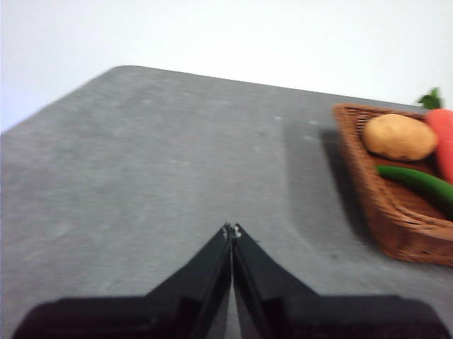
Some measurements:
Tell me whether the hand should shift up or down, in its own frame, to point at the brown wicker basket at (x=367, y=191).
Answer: Down
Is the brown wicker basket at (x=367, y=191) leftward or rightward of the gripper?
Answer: Right
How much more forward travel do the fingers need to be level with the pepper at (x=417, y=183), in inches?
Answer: Approximately 9.3 inches
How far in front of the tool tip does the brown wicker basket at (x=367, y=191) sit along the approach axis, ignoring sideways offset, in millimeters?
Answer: Approximately 164 millimeters
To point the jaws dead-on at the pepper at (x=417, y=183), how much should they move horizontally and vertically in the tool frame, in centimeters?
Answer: 22.0 centimeters to the right, 7.7 centimeters down
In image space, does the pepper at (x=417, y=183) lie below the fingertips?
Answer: No
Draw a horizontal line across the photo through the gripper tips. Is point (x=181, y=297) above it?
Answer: No
